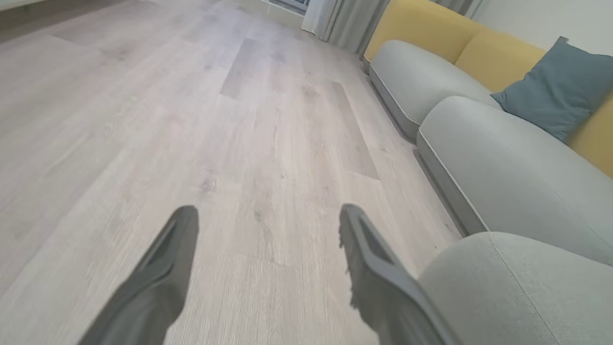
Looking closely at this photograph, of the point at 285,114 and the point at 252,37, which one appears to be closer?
the point at 285,114

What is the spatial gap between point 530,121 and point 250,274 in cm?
154.1

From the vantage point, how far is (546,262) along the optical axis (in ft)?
1.954

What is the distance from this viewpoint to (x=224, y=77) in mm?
1704

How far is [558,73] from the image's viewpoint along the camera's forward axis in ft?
5.622

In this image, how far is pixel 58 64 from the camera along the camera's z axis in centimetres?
120.7

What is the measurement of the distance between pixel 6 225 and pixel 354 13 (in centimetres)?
336.0

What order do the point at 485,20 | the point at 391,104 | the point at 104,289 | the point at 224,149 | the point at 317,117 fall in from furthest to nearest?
the point at 485,20 → the point at 391,104 → the point at 317,117 → the point at 224,149 → the point at 104,289

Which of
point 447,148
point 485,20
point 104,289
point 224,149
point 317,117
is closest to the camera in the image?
point 104,289

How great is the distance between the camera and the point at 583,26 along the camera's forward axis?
2.174 metres

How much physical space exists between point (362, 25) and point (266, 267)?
3156 millimetres

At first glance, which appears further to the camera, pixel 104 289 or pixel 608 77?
pixel 608 77

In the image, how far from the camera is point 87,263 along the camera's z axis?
65.6 centimetres

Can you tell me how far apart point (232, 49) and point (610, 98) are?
1857mm

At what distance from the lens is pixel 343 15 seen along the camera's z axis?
342.0 centimetres

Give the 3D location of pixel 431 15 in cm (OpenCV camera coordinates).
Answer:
(89.0, -113.1, 263.2)

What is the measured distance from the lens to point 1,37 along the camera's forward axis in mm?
1202

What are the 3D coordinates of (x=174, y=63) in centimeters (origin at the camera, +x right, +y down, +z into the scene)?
(-60.5, -50.1, 160.8)

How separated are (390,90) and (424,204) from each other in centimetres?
104.9

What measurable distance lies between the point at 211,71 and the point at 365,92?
113.9cm

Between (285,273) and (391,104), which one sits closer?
(285,273)

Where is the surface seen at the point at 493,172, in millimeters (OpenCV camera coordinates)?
(630, 0, 1263)

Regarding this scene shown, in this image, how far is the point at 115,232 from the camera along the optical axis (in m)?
0.741
